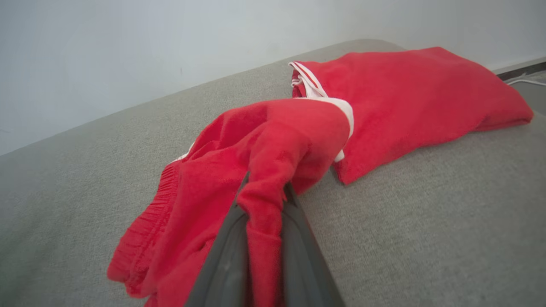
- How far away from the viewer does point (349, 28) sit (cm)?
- 48.2 centimeters, roughly.
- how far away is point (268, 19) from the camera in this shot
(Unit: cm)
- The camera is 46.2 centimeters from point (268, 19).
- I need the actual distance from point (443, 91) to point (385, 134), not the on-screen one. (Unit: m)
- Around 0.070 meters, point to point.
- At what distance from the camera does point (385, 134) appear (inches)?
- I'd say 6.4 inches.
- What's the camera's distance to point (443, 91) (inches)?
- The camera is 6.8 inches from point (443, 91).
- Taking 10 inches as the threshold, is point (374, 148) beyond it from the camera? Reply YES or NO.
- NO
